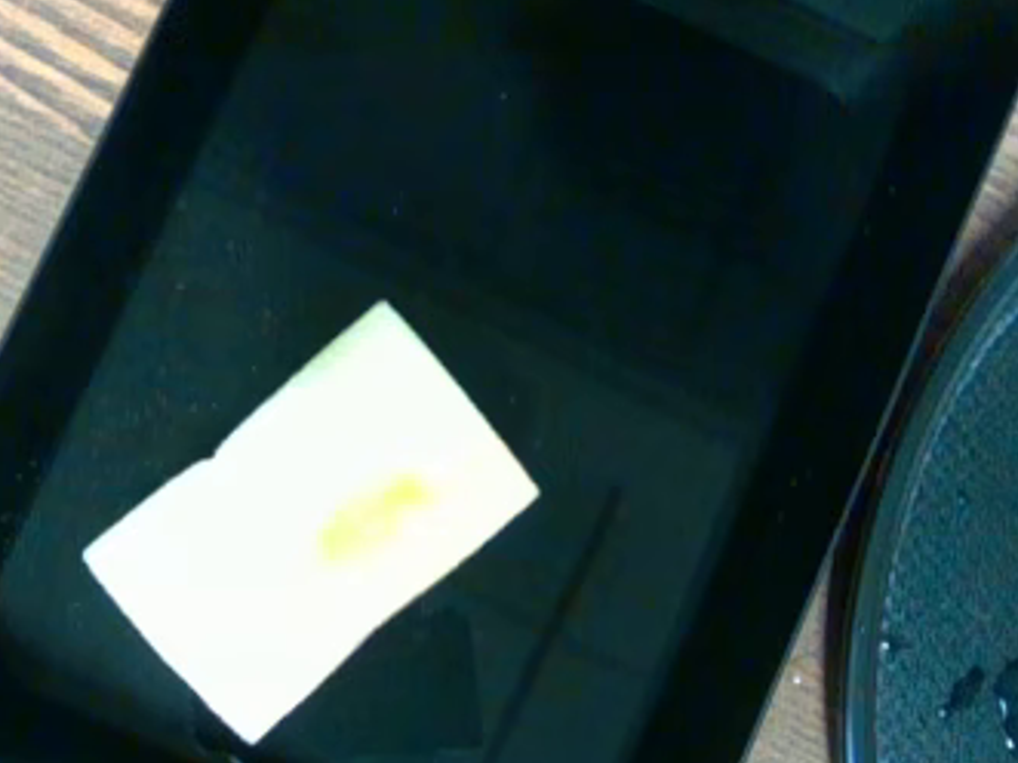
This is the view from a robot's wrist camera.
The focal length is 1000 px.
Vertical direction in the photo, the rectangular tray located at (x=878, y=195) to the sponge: down.
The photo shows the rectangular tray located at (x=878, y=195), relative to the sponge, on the right.
